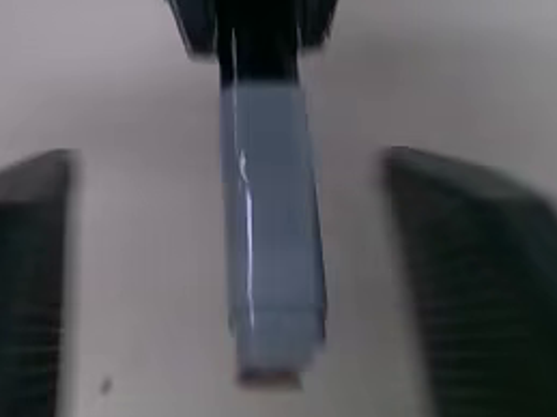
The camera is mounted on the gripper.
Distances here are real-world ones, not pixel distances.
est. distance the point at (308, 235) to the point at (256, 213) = 0.6 cm.
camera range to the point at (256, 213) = 9.6 cm.
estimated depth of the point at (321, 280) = 9.7 cm.
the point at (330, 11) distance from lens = 10.4 cm.
